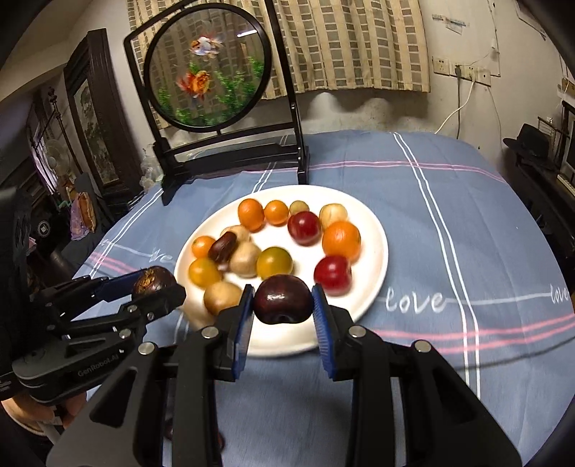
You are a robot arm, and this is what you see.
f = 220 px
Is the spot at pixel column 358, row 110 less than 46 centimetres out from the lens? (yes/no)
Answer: no
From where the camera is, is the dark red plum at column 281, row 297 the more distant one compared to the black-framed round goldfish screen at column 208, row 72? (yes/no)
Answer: no
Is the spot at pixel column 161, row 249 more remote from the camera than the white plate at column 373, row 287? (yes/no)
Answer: yes
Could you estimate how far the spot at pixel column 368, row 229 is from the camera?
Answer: Looks like 24.8 centimetres.
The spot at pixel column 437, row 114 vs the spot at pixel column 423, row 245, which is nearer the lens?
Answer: the spot at pixel column 423, row 245
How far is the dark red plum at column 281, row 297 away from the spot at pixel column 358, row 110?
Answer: 102.9 centimetres or so.
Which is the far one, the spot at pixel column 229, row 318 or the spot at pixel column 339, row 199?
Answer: The spot at pixel column 339, row 199 is deeper.
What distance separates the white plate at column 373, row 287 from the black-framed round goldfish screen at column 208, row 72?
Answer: The distance is about 46.2 centimetres.
